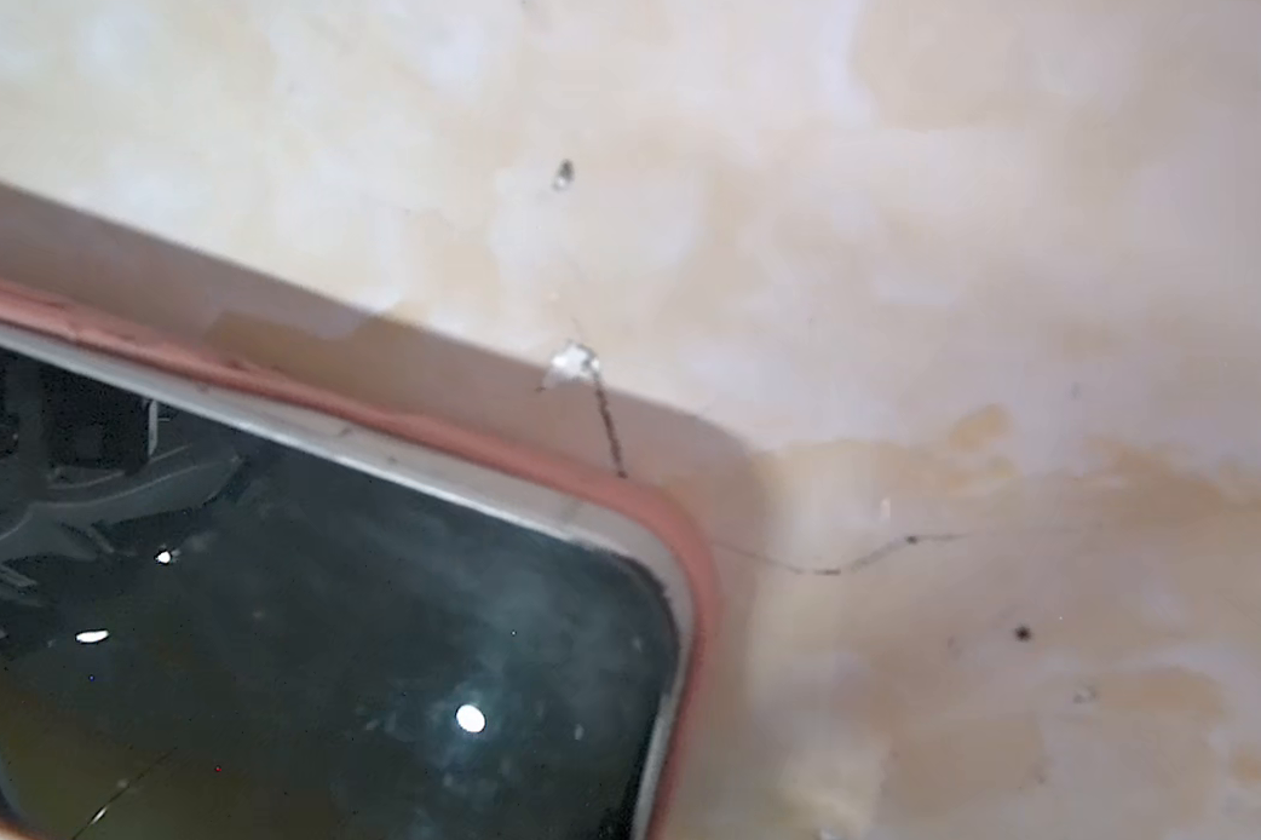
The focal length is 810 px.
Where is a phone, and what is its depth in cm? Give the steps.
Pixel: (274, 642)
Opposite edges: (23, 837), (181, 344)
Size in the image = √((181 - 23)² + (837 - 344)²) = 518 px
Actual size ≈ 7.2 cm
Depth = focal length · actual size / size in the image = 810 · 7.2 / 518 = 11.3 cm
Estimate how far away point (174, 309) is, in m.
0.11
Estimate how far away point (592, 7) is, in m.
0.09
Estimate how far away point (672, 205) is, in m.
0.09
